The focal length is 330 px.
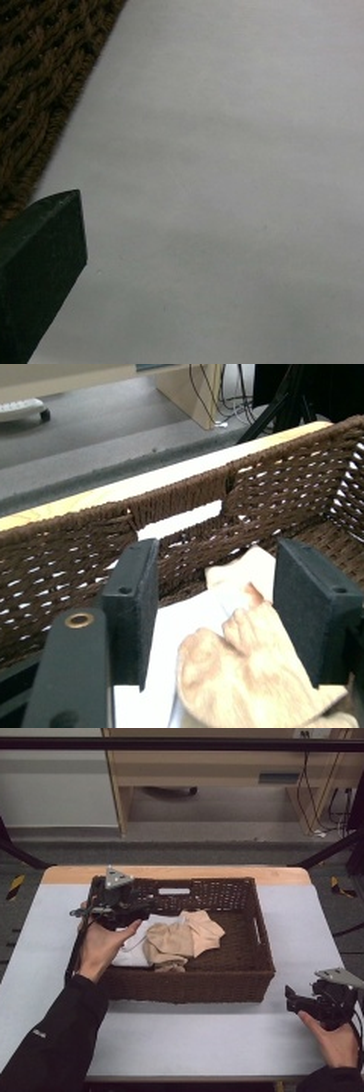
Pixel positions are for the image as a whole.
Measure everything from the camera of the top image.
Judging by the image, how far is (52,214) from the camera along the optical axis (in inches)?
2.99

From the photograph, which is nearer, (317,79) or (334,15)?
(317,79)

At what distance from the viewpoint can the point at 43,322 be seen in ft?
0.24

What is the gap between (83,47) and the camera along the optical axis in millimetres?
187

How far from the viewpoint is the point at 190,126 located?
179mm

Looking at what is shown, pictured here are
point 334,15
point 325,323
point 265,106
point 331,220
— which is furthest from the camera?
point 334,15

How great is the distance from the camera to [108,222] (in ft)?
0.49

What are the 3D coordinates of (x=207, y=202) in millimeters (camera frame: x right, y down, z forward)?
(12, 9, 153)

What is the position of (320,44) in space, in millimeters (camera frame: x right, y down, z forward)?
(94, -93, 217)

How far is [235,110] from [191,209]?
0.225 feet

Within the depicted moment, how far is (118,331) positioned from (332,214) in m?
0.10

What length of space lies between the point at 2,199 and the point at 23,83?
0.158 ft

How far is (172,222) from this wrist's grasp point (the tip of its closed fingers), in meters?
0.04

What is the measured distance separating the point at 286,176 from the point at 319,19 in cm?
14.5

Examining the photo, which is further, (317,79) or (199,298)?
(317,79)

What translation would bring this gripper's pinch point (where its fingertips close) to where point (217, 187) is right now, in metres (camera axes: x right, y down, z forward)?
(0.002, -0.004, 0.046)

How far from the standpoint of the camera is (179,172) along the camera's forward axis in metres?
0.16

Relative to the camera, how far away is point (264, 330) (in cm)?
12.3

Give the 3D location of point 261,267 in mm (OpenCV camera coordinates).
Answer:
(33, 36, 136)

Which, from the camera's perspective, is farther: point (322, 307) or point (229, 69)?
point (229, 69)

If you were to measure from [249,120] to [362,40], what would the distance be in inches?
4.55

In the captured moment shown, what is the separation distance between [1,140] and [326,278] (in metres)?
0.14

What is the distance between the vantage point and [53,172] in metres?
0.16

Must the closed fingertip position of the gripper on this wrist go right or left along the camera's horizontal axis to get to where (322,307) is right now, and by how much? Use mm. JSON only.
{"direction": "right", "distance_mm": 40}

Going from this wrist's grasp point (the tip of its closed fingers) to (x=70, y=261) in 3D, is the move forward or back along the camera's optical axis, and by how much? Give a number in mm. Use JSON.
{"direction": "back", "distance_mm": 28}

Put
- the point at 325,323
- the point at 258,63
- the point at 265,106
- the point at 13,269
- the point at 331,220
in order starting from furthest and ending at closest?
the point at 258,63 > the point at 265,106 > the point at 331,220 > the point at 325,323 > the point at 13,269

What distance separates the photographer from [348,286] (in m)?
0.13
